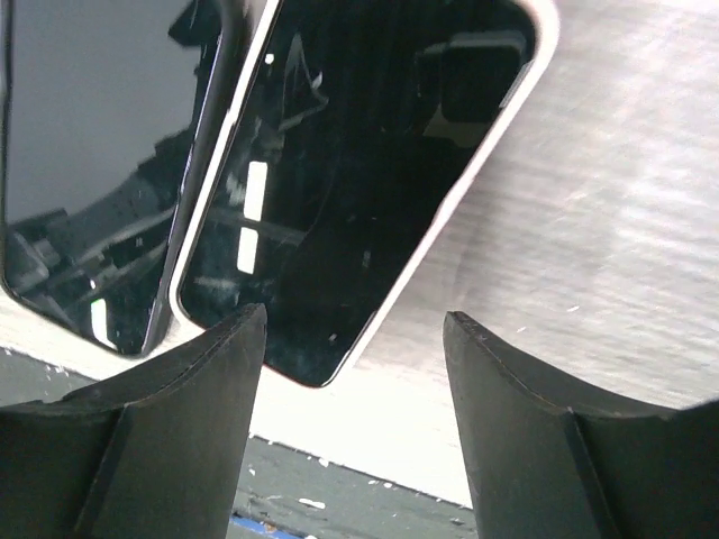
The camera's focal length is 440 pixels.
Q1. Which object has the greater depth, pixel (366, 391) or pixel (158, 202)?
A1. pixel (366, 391)

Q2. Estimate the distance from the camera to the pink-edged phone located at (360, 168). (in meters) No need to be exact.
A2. approximately 0.13 m

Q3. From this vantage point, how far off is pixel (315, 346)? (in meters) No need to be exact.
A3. approximately 0.16 m

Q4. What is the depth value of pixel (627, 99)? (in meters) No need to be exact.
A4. approximately 0.12 m

